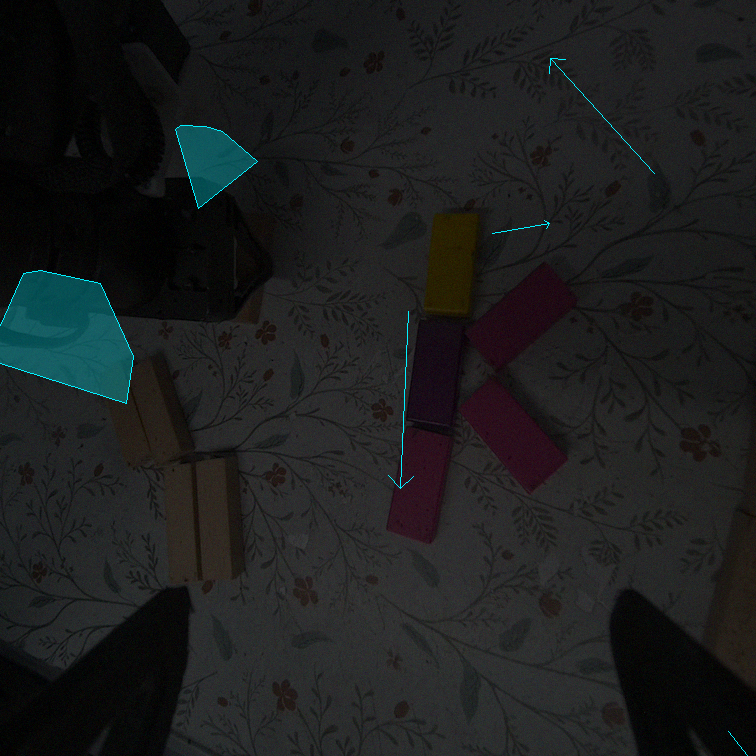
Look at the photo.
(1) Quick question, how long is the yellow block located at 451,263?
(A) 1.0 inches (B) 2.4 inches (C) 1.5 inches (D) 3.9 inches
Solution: (B)
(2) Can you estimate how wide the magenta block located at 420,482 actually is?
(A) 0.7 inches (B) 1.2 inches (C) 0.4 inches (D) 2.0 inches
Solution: (B)
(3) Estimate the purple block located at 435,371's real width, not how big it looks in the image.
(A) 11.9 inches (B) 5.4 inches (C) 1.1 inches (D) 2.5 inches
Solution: (C)
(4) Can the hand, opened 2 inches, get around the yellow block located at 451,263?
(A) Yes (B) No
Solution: (A)
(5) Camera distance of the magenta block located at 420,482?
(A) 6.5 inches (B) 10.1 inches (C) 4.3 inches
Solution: (B)
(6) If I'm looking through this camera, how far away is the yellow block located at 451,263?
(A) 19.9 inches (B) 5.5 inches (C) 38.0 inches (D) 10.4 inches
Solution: (D)
